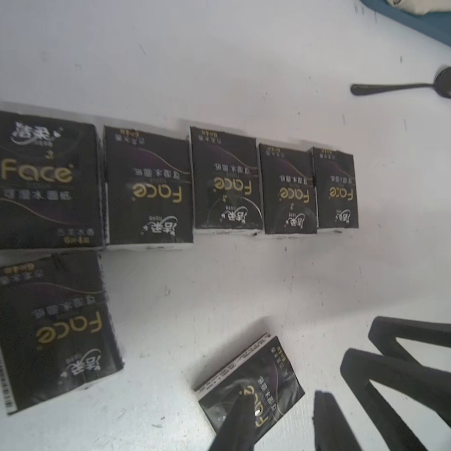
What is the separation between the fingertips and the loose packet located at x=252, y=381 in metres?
around 0.101 metres
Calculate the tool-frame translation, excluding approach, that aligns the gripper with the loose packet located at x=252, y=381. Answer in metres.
0.006 metres left / 0.079 metres down
